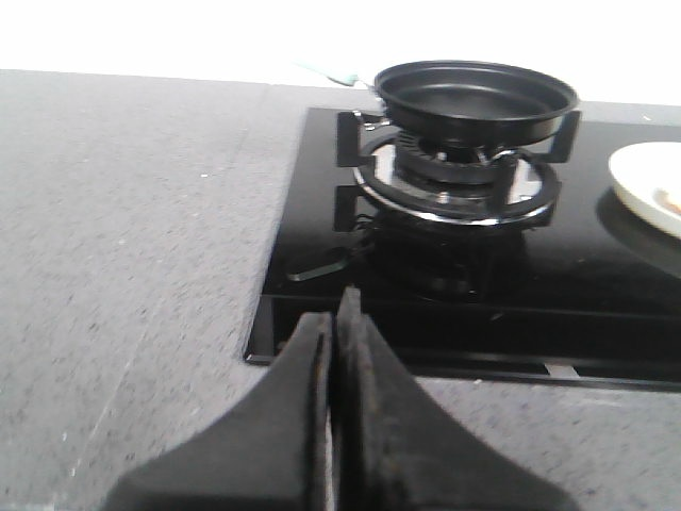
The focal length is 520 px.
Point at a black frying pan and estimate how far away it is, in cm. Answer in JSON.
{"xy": [462, 103], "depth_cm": 48.8}
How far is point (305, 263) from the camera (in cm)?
36.1
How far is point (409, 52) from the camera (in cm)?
69.9
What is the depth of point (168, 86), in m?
0.688
